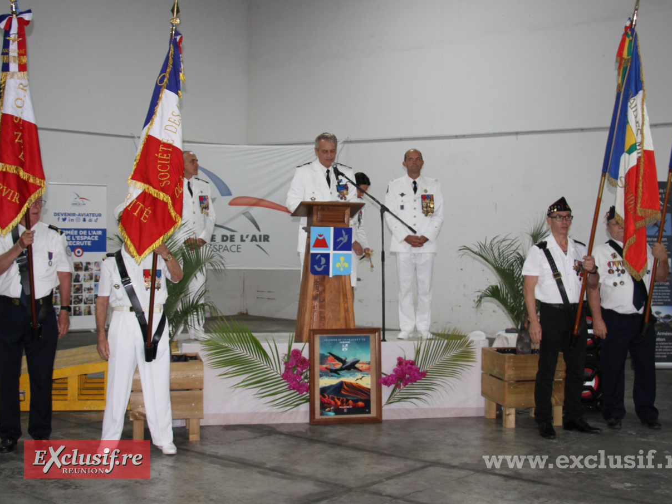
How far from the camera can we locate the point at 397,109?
9982mm

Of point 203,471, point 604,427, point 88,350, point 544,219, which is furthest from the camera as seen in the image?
point 544,219

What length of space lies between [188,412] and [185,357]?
1.69ft

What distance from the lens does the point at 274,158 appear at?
9949mm

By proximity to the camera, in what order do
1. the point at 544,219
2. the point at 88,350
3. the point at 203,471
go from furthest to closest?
1. the point at 544,219
2. the point at 88,350
3. the point at 203,471

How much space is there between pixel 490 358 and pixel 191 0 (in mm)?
8405

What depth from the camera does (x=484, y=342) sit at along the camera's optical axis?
618 cm

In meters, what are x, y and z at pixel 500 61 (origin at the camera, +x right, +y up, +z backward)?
(2.39, 2.76, -9.21)

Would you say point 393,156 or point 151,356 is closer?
point 151,356

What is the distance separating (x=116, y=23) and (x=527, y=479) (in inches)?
362

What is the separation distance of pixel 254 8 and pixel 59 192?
16.3 feet

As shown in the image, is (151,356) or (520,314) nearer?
(151,356)

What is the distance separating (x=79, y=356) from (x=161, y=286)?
2198 millimetres

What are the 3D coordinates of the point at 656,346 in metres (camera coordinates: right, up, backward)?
(3.82, -1.13, -7.55)

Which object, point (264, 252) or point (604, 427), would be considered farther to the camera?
point (264, 252)

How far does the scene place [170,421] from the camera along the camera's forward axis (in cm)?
429

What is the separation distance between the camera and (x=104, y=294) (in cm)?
415

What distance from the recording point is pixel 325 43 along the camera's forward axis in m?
10.7

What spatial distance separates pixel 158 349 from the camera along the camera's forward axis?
4.18 meters

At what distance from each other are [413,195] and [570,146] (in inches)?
129

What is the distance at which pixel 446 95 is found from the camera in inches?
378

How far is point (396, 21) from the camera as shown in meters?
10.0

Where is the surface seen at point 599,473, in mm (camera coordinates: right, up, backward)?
(1624, -1363, -3900)
